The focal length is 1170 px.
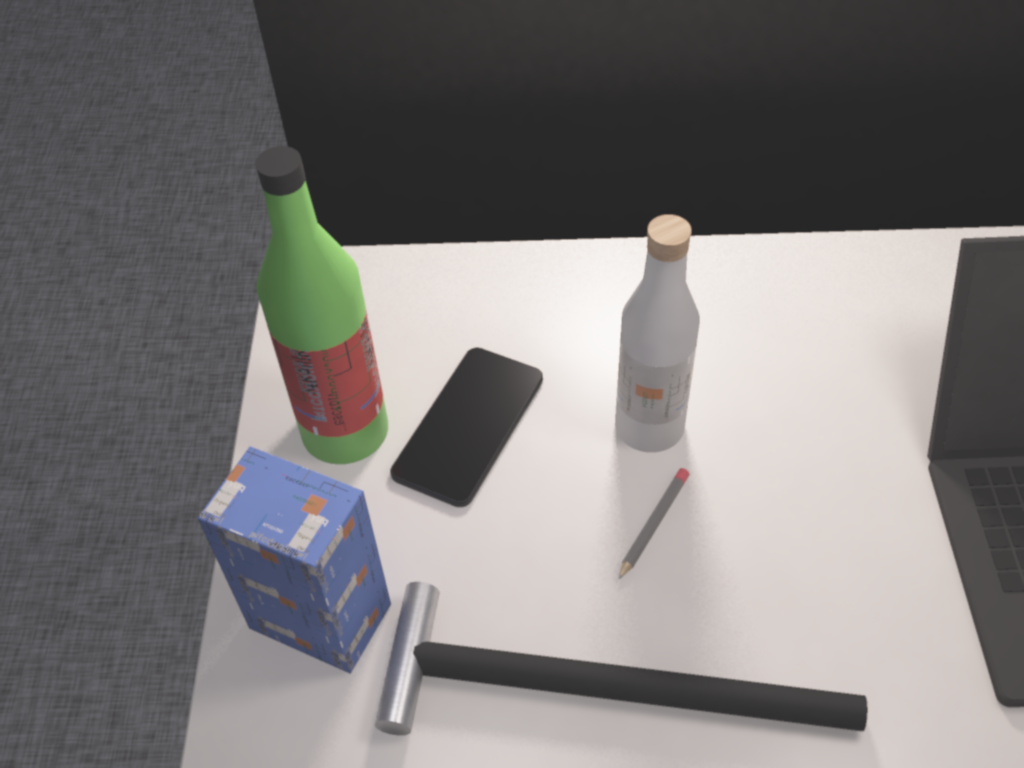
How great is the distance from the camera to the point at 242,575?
808 millimetres

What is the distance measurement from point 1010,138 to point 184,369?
1378 mm

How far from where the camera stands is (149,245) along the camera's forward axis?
2.241 metres

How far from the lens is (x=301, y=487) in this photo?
30.53 inches

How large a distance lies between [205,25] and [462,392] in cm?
197.1

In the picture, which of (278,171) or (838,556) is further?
(838,556)

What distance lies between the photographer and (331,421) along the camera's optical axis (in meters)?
0.934

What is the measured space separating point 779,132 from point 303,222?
0.685 meters

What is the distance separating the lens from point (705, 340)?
3.456 feet

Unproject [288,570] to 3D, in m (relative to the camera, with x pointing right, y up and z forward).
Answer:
(-0.146, -0.122, 0.762)

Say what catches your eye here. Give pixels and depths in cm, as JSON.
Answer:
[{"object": "phone", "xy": [467, 427], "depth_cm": 99.2}, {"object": "bottle", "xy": [318, 321], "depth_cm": 84.1}]

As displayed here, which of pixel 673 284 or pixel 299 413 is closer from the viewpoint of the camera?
pixel 673 284

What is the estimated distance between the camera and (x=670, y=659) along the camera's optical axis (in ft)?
2.839

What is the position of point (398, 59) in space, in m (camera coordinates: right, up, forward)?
(-0.118, 0.338, 1.214)

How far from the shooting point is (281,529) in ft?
2.480

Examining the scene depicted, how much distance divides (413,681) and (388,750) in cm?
5.1

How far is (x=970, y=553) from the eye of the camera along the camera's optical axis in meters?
0.898

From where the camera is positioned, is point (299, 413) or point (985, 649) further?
point (299, 413)
